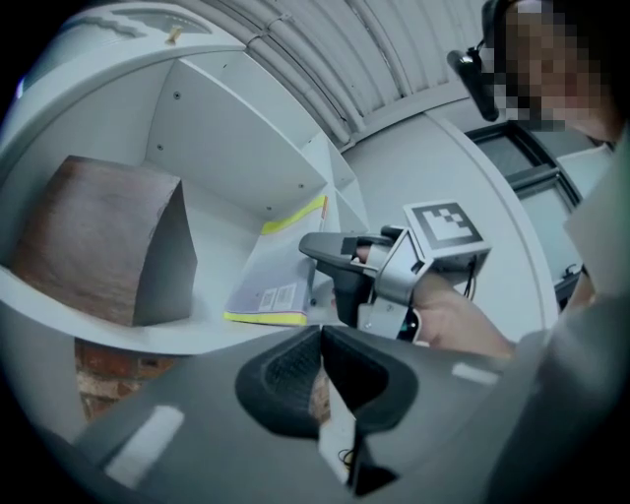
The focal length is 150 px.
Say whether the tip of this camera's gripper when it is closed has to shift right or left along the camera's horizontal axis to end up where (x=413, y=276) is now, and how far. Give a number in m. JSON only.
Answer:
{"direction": "right", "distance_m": 0.060}

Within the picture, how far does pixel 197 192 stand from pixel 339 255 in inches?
15.13

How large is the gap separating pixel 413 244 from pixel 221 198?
0.440 m

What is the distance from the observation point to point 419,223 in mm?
113

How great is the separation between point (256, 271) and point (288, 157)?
0.243m

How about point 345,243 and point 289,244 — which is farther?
point 289,244

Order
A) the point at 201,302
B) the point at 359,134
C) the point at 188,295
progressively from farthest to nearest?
1. the point at 359,134
2. the point at 201,302
3. the point at 188,295

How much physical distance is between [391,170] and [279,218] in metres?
0.976

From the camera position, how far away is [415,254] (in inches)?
4.05

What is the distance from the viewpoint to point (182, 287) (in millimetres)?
140

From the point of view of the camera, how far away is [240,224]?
1.262 ft

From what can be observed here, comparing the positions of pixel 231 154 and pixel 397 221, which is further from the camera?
pixel 397 221

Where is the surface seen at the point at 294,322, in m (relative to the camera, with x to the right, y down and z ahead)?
(-0.027, 0.079, 0.154)

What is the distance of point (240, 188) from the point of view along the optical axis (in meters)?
0.335

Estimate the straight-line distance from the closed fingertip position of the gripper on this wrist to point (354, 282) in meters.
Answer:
0.055

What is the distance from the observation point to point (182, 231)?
11.2 cm

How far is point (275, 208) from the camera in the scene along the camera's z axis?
1.365 feet

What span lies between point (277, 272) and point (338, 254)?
124mm

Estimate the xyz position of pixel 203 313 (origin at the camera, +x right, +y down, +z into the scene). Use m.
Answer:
(-0.245, 0.132, 0.254)

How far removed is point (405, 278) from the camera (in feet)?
0.321

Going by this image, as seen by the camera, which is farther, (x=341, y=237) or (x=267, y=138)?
(x=267, y=138)

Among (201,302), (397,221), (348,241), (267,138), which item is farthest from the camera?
(397,221)

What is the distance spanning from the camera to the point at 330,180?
36.4 centimetres

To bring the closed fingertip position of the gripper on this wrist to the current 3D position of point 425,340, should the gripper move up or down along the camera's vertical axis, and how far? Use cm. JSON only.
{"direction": "down", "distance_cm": 2.2}

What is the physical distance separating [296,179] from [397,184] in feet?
2.837

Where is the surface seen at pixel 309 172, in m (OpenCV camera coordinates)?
(-0.022, -0.179, 0.316)

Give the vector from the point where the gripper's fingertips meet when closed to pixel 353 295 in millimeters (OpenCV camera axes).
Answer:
(28, -7, 39)
